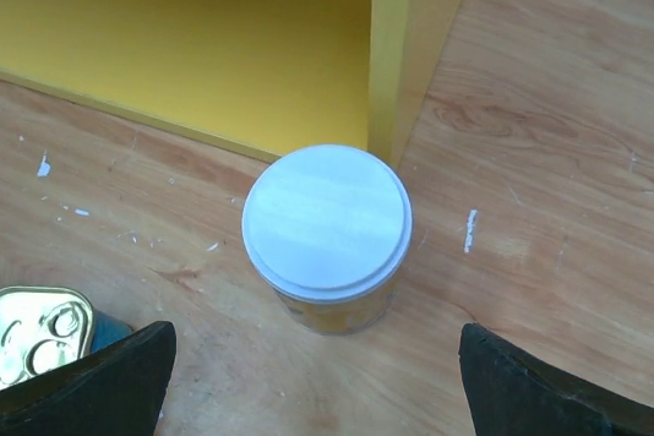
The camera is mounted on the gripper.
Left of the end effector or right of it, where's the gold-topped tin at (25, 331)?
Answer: Left.
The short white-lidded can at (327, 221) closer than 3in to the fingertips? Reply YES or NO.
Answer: YES.
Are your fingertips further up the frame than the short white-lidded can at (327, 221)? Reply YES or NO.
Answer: NO.
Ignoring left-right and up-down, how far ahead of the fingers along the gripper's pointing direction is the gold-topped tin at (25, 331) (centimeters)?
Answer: Approximately 3.0cm.
